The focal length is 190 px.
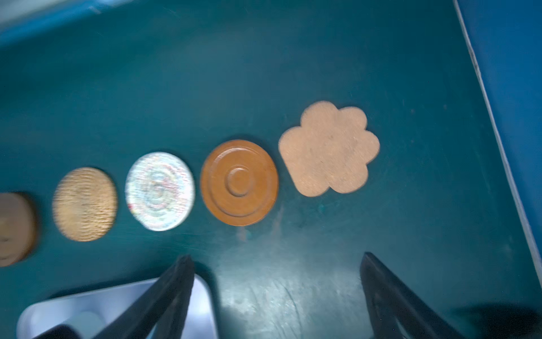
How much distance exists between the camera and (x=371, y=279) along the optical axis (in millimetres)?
84

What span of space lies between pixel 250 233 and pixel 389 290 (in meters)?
0.21

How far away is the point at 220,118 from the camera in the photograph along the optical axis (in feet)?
0.93

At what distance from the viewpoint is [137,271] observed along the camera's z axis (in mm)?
284

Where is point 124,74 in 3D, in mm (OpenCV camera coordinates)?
(-243, -125, 311)

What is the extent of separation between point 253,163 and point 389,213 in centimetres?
18.6

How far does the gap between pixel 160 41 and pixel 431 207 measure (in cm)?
45.0

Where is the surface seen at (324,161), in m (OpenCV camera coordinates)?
(0.070, 0.007, 0.252)

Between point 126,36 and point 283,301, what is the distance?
0.45m

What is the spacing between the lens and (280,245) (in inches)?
10.18

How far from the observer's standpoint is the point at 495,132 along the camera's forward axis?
0.766 feet

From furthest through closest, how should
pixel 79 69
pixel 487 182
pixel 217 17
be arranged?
pixel 79 69, pixel 217 17, pixel 487 182

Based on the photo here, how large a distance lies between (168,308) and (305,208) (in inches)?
7.96

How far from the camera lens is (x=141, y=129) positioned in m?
0.30

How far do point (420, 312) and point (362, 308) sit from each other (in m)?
0.23

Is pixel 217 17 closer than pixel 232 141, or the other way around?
pixel 232 141

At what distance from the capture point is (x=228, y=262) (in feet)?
0.87

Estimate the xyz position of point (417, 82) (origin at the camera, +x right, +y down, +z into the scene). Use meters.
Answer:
(0.190, -0.090, 0.250)

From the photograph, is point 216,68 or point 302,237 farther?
point 216,68

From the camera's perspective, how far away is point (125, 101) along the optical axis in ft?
1.01

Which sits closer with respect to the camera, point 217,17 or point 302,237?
point 302,237

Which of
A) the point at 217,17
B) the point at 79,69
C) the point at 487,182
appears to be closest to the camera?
the point at 487,182

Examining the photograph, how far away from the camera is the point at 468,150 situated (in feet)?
0.78
